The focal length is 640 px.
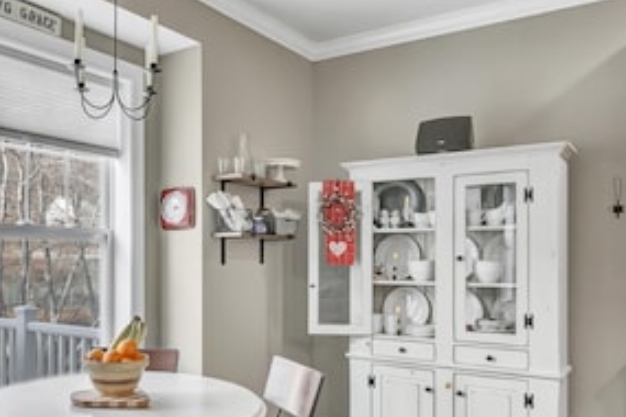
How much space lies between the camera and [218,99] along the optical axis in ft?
12.9

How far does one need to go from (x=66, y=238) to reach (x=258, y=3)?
6.33ft

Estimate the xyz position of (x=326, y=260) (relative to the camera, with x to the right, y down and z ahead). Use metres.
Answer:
(0.07, 0.35, 4.28)

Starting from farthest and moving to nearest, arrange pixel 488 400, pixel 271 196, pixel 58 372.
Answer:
pixel 271 196
pixel 488 400
pixel 58 372

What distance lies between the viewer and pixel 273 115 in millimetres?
4515

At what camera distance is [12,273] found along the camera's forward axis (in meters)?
2.99

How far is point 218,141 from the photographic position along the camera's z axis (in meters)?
3.92

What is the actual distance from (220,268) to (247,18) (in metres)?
1.60

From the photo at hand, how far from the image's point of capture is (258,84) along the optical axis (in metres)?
4.36

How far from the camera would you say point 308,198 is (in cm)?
464

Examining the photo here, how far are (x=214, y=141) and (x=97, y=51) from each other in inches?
32.9

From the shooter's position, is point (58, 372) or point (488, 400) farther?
point (488, 400)

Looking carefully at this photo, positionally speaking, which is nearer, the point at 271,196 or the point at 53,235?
the point at 53,235

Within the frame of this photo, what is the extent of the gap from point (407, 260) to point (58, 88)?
7.80 ft

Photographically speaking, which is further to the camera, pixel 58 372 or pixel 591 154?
pixel 591 154

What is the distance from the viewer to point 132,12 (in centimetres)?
330

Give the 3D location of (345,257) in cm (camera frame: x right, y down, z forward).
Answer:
(19, 33, 418)

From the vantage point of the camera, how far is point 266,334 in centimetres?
428

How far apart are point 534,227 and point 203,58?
211cm

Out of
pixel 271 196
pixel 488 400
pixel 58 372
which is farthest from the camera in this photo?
pixel 271 196

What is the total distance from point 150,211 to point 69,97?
2.66 feet

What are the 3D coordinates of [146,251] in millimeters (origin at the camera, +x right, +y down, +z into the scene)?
(-994, 256, 3686)

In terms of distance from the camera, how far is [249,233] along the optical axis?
3.95 metres
